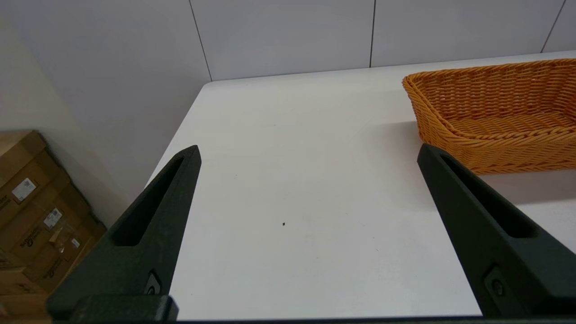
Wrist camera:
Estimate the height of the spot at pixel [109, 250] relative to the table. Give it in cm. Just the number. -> 24
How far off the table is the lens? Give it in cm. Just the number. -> 29
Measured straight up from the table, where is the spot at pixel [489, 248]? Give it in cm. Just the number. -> 22
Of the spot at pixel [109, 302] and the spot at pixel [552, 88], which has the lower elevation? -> spot at pixel [552, 88]
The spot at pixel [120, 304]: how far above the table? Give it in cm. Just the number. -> 24
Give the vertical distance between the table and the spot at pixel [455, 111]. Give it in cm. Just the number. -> 3
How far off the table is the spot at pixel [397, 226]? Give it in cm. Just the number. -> 0
